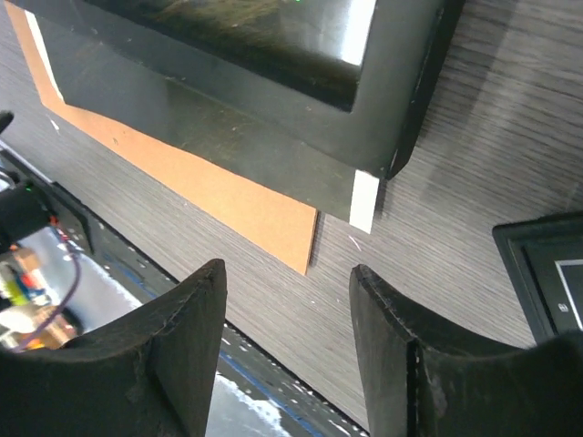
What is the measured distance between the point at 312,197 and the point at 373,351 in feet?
0.354

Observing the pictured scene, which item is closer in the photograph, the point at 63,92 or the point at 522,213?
the point at 522,213

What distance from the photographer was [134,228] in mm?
393

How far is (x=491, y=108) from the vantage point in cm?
13.2

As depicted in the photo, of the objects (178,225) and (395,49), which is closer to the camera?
(395,49)

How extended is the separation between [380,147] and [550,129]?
0.175 feet

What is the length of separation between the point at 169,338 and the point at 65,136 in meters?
0.374

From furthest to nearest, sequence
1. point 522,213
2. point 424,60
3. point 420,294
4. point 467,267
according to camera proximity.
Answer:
point 420,294, point 467,267, point 522,213, point 424,60

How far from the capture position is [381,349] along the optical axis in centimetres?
9.2

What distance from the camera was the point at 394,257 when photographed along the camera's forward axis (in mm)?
194

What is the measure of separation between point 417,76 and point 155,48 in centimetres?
12.5

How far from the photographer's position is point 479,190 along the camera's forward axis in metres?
0.149

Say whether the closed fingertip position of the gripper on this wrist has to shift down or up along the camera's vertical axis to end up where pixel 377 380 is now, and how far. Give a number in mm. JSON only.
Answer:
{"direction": "down", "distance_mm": 20}

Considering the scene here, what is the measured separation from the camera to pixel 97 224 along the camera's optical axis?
1.490 feet

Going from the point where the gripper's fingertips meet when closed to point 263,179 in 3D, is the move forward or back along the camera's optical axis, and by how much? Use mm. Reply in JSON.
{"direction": "forward", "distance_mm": 66}

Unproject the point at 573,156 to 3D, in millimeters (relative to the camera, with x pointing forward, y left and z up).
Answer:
(124, -90, 20)

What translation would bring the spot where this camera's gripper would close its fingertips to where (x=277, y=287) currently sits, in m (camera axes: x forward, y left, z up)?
(0.130, 0.008, -0.029)

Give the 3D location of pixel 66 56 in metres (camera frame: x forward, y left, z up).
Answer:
(0.281, 0.160, 0.115)

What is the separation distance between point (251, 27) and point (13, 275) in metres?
1.094

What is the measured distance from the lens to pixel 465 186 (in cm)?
15.2

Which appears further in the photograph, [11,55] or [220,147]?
[11,55]

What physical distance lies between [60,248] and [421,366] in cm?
66.8

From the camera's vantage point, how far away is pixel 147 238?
386 mm

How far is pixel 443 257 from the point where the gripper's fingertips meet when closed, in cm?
7.5

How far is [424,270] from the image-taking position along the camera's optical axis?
187 millimetres

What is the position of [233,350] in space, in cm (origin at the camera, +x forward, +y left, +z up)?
(39.4, 5.8, -13.3)

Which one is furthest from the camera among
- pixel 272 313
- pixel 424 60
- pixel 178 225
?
pixel 178 225
